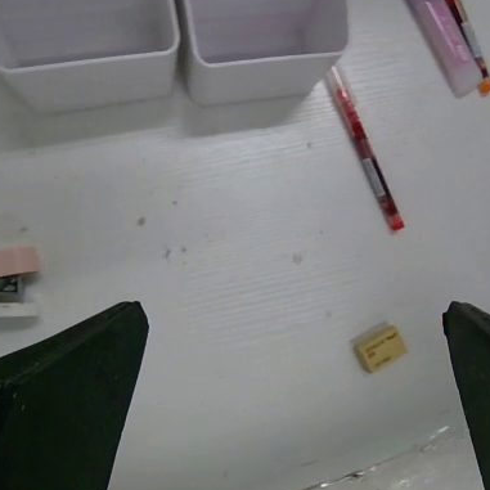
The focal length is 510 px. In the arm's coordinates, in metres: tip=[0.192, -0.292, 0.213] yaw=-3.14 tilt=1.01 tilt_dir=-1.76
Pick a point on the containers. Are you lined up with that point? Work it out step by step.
Containers: at (93, 66)
Where the gripper would land if it went straight down: (219, 308)
Gap right in the picture ≈ -0.076 m
Gap up in the picture ≈ 0.128 m
Picture right, in the arm's axes = (cos(yaw), sin(yaw)) = (cos(-3.14), sin(-3.14)) = (-1.000, -0.002)
Picture up, in the arm's axes = (-sin(yaw), cos(yaw)) = (0.002, -1.000)
Move = gap right × picture right + gap up × picture up = -0.076 × (-1.000, -0.002) + 0.128 × (0.002, -1.000) = (0.076, -0.128) m
New position = tip + move = (0.192, -0.292) + (0.076, -0.128) = (0.268, -0.420) m
Distance to move = √(0.076² + (-0.128)²) = 0.149 m
Lined up (within 0.02 m)? 0.149 ≥ 0.02, so no
